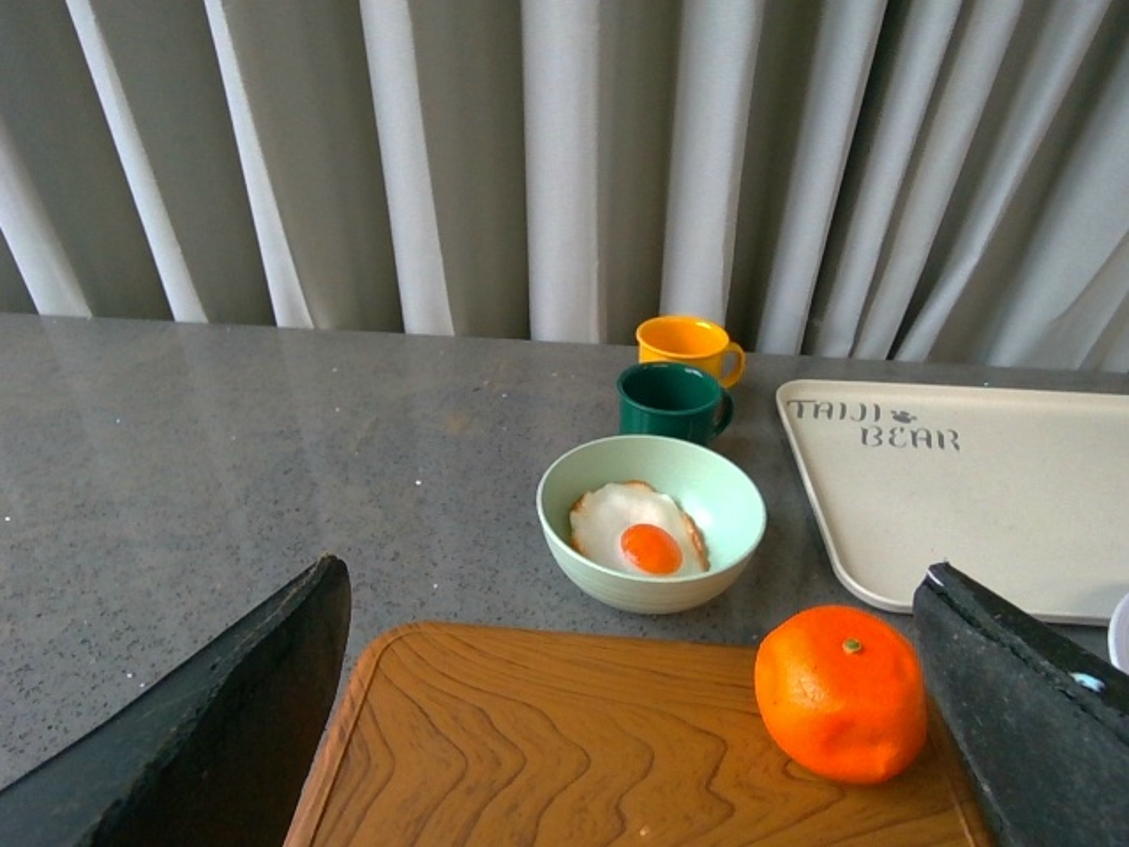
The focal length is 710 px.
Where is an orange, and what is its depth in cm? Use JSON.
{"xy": [842, 694], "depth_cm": 28.3}
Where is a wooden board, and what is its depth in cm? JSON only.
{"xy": [583, 731], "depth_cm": 32.5}
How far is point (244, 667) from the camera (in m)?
0.074
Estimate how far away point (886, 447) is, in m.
0.549
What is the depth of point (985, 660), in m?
0.085
